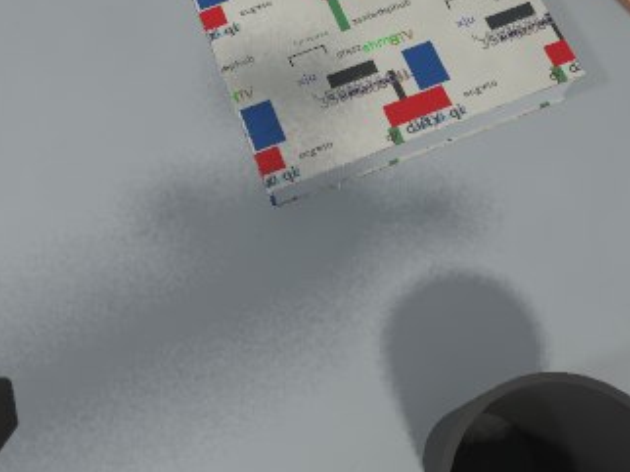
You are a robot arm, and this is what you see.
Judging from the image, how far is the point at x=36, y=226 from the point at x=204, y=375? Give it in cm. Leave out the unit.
12

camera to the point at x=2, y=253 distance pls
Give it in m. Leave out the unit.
0.31

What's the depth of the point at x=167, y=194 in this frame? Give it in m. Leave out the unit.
0.31

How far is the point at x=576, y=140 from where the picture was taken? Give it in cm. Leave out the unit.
31

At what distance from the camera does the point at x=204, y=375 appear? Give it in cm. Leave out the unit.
29

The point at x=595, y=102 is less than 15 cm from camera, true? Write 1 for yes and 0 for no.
0

